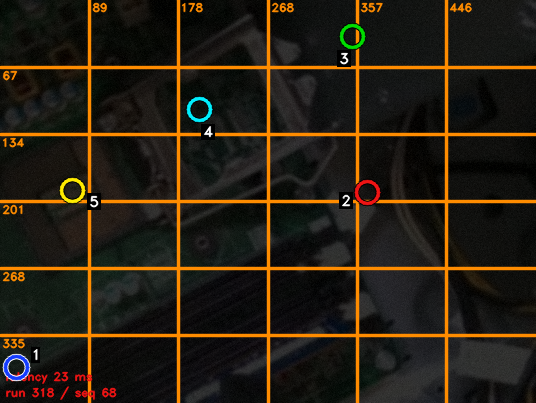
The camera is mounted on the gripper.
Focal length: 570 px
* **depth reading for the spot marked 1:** 200 mm
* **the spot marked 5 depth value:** 205 mm
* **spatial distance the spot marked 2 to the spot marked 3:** 91 mm
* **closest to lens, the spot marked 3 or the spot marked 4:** the spot marked 3
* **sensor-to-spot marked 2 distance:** 235 mm
